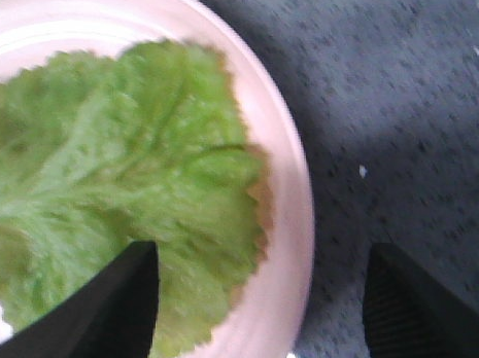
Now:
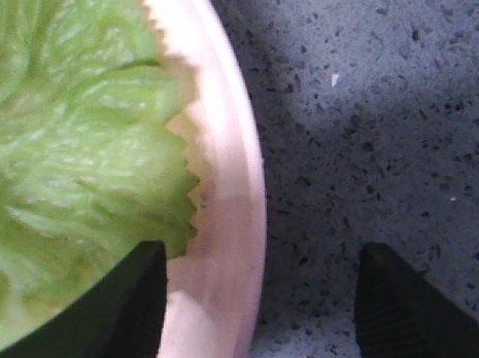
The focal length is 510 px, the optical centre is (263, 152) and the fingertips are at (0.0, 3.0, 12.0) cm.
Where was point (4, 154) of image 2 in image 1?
[130, 199]
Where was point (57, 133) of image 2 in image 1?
[170, 188]
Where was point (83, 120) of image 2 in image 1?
[190, 181]
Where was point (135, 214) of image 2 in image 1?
[214, 251]
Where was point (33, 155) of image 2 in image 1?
[149, 202]
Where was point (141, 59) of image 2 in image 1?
[230, 143]
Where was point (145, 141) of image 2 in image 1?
[229, 199]
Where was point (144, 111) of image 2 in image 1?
[232, 178]
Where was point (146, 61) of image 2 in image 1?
[234, 145]
